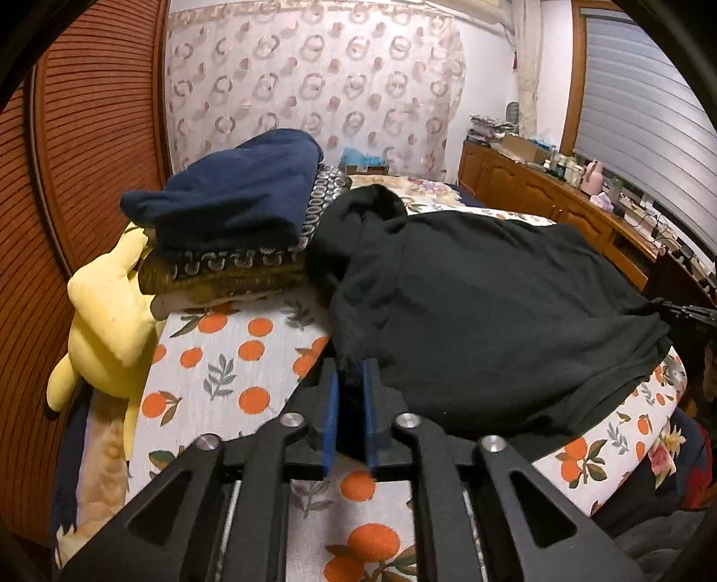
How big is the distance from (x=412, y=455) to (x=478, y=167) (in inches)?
87.55

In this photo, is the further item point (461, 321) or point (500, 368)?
point (461, 321)

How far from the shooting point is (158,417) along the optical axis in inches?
5.34

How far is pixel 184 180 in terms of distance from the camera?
231 millimetres

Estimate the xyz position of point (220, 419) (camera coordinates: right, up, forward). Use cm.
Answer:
(-7.9, -7.1, 14.4)

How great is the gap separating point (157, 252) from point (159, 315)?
5.9 cm

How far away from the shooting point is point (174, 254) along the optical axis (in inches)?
7.61

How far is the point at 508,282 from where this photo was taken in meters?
0.253

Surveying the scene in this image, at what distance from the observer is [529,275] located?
27.0cm

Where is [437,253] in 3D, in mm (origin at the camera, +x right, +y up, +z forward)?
(83, 48, 262)

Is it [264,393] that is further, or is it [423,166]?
[423,166]

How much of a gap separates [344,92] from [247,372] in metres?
2.008

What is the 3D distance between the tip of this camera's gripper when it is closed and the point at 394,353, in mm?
50

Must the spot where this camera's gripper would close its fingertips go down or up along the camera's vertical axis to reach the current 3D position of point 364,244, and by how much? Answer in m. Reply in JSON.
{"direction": "up", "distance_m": 0.080}

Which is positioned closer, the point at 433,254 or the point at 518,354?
the point at 518,354

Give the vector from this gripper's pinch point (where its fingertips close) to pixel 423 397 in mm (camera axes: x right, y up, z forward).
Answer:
(41, -20, 18)

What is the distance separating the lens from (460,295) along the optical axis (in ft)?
0.720

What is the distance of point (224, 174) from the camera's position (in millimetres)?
242

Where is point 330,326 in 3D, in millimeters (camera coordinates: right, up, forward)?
(-16, -18, 210)

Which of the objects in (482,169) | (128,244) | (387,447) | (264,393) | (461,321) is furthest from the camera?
(482,169)

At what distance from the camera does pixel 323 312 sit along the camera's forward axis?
0.725ft

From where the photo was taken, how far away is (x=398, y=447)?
0.230ft

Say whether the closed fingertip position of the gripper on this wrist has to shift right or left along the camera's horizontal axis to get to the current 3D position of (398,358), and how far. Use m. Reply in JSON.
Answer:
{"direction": "right", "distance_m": 0.029}

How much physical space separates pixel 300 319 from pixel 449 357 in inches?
4.50

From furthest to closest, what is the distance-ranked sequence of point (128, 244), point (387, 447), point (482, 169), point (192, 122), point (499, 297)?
point (482, 169) → point (192, 122) → point (128, 244) → point (499, 297) → point (387, 447)

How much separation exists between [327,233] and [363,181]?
1.190 meters

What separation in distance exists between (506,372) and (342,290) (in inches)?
4.89
